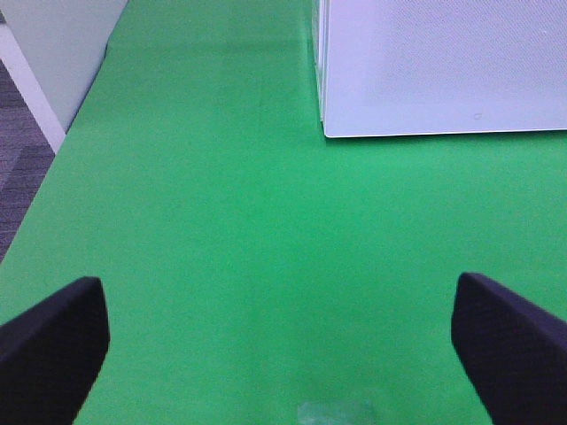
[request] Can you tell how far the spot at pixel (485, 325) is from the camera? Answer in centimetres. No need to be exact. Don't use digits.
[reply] Eleven centimetres
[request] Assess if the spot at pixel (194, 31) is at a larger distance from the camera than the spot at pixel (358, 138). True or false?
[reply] True
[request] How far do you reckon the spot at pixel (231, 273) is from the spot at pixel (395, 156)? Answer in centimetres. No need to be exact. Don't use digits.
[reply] Twenty-four centimetres
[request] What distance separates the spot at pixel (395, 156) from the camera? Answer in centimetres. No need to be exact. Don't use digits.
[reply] Fifty-two centimetres
